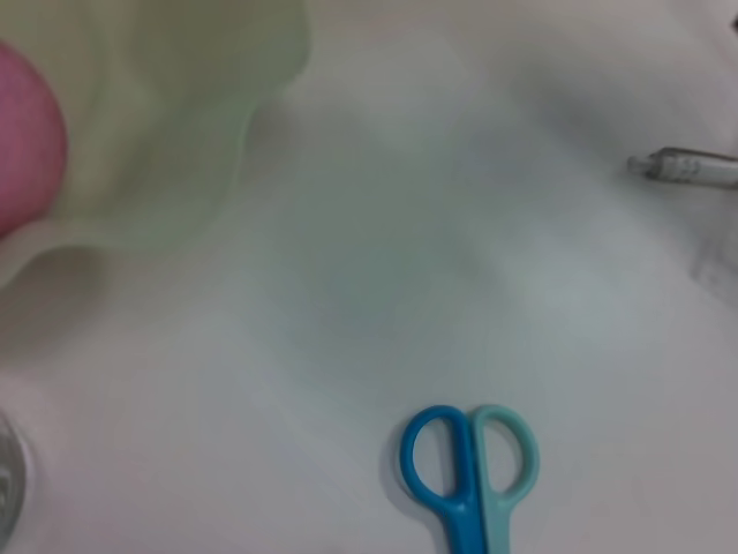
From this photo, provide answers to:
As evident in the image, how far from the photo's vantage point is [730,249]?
1.021 ft

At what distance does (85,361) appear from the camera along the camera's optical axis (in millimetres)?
225

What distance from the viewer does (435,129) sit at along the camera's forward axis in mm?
290

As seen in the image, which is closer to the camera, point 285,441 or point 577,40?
point 285,441

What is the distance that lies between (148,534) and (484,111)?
208 mm

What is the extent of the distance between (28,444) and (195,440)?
0.05m

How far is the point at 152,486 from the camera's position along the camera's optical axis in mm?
220

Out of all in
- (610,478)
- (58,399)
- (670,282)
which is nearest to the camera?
(58,399)

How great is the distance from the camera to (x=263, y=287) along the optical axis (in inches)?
9.78

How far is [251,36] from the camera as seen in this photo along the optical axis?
0.23 metres

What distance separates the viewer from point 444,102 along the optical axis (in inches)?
11.64

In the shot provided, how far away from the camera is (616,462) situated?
0.870 ft

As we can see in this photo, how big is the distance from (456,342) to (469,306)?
0.62 inches

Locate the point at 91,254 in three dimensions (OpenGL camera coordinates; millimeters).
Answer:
(-90, 8, -236)

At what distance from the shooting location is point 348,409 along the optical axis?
243 mm

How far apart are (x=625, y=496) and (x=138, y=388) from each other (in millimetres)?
178

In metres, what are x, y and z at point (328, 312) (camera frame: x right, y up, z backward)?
(-0.012, -0.012, -0.252)

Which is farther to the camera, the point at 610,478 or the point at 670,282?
the point at 670,282

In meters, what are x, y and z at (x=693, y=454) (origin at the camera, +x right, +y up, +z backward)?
(0.129, -0.068, -0.275)

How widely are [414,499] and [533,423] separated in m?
0.06

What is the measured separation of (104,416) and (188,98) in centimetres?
11.2

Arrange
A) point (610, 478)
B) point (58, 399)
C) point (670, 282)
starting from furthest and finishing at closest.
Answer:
point (670, 282) > point (610, 478) > point (58, 399)

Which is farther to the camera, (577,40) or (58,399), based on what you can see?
(577,40)
